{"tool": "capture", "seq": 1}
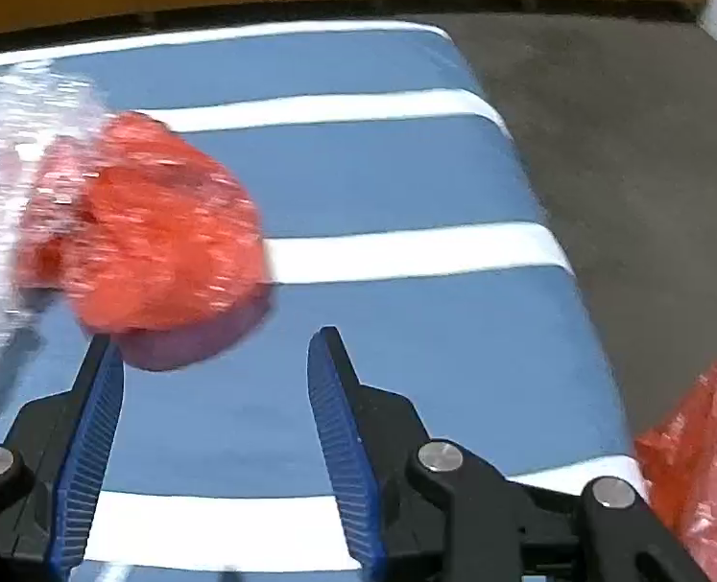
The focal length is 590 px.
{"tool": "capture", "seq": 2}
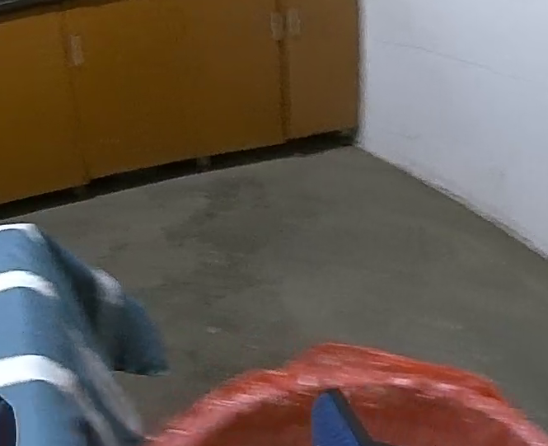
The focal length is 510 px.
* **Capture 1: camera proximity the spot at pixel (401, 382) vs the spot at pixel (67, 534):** the spot at pixel (67, 534)
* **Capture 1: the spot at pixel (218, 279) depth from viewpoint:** 24 centimetres
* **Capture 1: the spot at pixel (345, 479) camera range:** 9 centimetres
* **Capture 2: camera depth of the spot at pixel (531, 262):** 140 centimetres
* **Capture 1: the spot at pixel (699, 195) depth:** 112 centimetres
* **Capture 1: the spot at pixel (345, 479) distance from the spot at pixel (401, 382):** 14 centimetres
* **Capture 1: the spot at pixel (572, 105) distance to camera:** 133 centimetres
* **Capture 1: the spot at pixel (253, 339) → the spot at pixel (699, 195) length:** 120 centimetres
